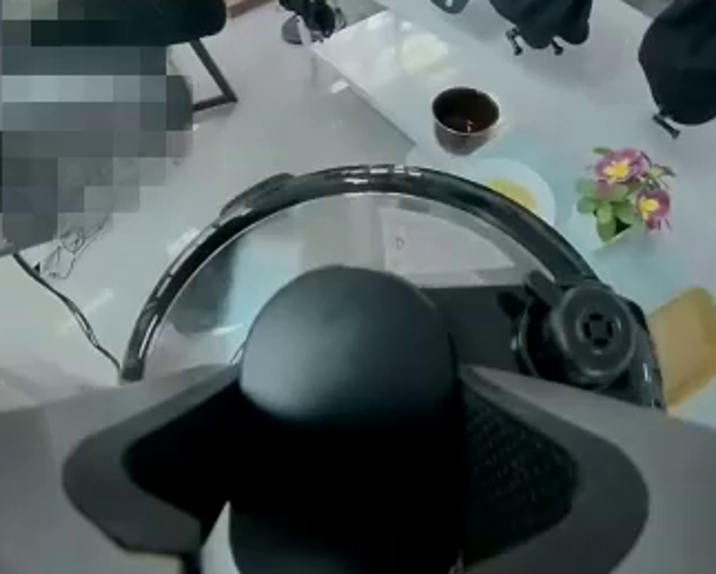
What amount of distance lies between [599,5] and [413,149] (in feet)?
2.77

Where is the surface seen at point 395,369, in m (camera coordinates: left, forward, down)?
(-0.011, 0.099, 0.024)

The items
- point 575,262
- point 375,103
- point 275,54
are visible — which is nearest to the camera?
point 575,262

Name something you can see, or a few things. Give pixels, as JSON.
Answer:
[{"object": "lid", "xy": [295, 238]}]

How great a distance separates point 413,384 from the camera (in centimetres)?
9.9

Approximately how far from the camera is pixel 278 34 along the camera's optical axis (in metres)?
1.72

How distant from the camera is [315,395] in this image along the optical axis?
0.10 m

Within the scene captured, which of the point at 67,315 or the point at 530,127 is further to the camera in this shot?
the point at 67,315

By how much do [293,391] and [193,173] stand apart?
1575 millimetres

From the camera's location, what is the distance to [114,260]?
1.28 m

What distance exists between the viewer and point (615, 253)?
403 millimetres

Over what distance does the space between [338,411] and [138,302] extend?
4.614 ft

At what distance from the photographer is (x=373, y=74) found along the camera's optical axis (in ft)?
3.98

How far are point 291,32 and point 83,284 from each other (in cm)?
185.4

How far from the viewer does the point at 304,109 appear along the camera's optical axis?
1.44 metres

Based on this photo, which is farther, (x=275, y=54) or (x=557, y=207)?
(x=275, y=54)

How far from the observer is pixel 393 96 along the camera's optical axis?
1.16 metres

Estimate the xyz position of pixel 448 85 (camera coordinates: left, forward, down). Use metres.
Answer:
(-0.373, 1.148, -0.791)
